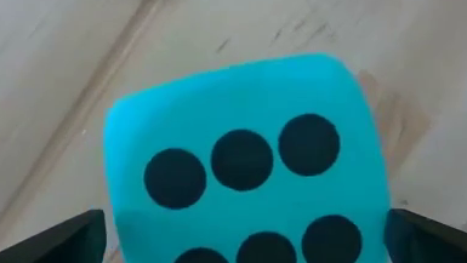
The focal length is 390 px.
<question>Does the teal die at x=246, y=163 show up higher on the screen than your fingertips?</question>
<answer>yes</answer>
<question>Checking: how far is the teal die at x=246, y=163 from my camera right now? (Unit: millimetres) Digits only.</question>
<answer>106</answer>
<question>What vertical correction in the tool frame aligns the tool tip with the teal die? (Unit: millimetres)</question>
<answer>17 up</answer>
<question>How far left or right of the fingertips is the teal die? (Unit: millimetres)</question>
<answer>1 left</answer>
